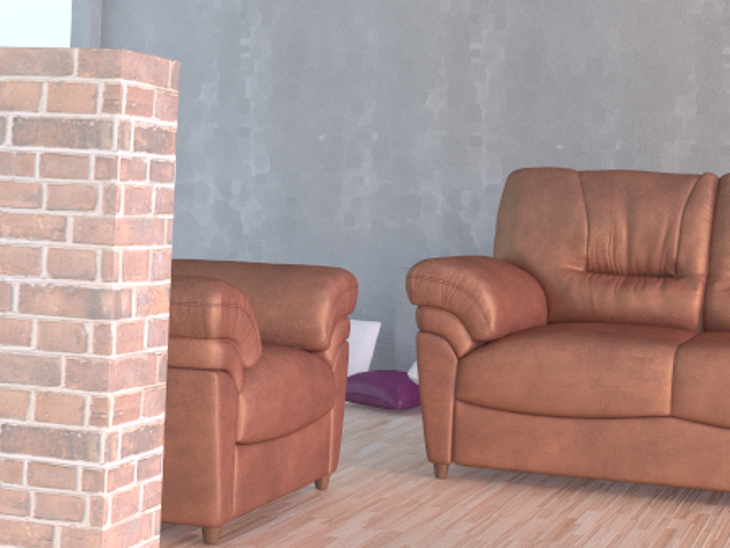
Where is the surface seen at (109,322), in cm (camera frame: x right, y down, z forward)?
(-42, 8, 247)

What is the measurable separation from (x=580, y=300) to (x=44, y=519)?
100 inches

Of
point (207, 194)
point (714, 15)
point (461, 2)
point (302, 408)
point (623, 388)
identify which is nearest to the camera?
point (302, 408)

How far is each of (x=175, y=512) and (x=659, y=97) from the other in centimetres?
309

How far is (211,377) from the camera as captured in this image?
334cm

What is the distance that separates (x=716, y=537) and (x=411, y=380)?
7.01 feet

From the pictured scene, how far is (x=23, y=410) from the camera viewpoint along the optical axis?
2.53 metres

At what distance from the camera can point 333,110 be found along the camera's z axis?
6232 mm

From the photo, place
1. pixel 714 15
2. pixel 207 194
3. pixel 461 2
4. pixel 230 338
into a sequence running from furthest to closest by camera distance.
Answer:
1. pixel 207 194
2. pixel 461 2
3. pixel 714 15
4. pixel 230 338

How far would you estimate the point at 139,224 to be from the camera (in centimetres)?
253

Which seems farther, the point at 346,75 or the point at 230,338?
the point at 346,75

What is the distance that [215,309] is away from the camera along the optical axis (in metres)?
3.30

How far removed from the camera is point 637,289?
4.66m

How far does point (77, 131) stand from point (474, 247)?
3682 mm

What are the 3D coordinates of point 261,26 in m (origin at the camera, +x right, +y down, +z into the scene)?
(-0.45, -1.08, 6.33)

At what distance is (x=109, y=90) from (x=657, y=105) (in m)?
3.68

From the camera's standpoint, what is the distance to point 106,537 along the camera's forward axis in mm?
2497

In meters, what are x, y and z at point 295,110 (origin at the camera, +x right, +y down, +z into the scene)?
(-0.30, -0.71, 6.29)

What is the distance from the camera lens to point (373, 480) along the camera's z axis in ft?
14.0

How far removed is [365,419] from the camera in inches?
212

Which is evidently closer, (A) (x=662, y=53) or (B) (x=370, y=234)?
(A) (x=662, y=53)

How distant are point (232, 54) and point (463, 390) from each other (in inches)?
105
